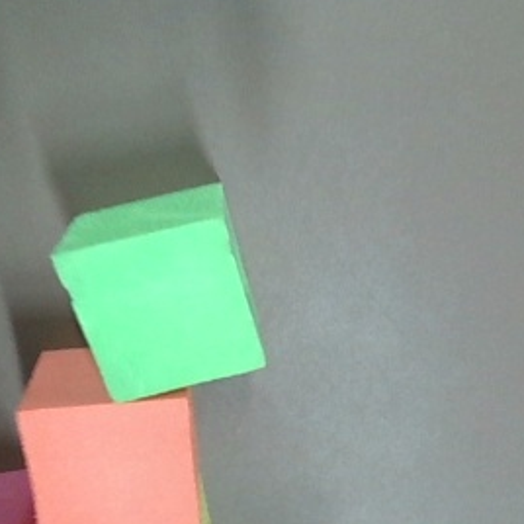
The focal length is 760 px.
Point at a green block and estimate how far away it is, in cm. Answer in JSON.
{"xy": [151, 274], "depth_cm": 25.3}
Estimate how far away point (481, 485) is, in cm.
39.2
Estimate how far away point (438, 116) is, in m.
0.317
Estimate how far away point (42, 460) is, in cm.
27.2
